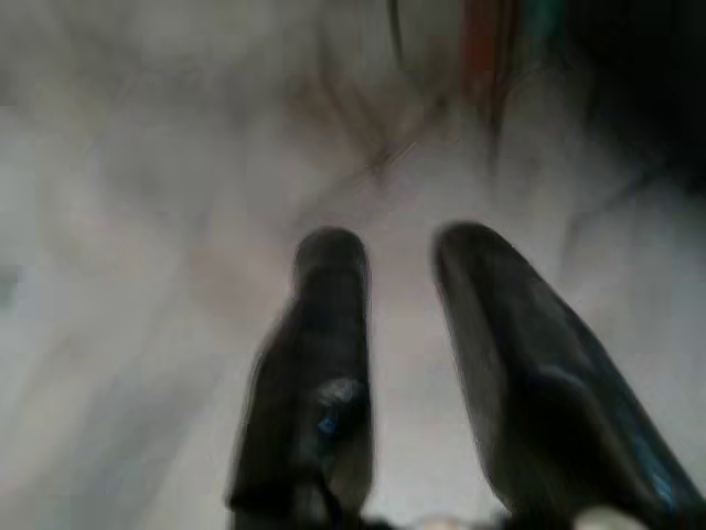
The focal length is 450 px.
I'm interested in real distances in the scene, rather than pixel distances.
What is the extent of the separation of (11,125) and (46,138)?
0.070 meters

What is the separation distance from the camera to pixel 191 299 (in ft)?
2.548

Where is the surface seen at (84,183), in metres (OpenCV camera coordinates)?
(-0.514, -0.143, 0.837)

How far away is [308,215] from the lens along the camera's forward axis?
0.923 meters

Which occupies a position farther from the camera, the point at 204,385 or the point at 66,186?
the point at 66,186

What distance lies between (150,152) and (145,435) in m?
0.550

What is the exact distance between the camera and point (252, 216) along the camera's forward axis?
0.888m

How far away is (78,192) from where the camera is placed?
0.826 meters

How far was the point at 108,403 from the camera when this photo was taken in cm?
70.7

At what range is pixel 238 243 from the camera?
0.849m

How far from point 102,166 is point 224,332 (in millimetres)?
425

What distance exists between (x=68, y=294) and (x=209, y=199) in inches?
11.77

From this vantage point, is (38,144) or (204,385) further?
(38,144)

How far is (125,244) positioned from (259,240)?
0.789 ft

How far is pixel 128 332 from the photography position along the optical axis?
737 millimetres

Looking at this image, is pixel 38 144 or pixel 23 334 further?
pixel 38 144

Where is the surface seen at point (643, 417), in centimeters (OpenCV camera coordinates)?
(4.6, 2.5, 7.0)

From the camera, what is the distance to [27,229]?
2.538 feet

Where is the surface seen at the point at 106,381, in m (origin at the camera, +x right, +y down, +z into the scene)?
(-0.403, 0.199, 0.713)

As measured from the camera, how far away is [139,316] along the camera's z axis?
74.9cm

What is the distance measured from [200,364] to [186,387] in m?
0.040
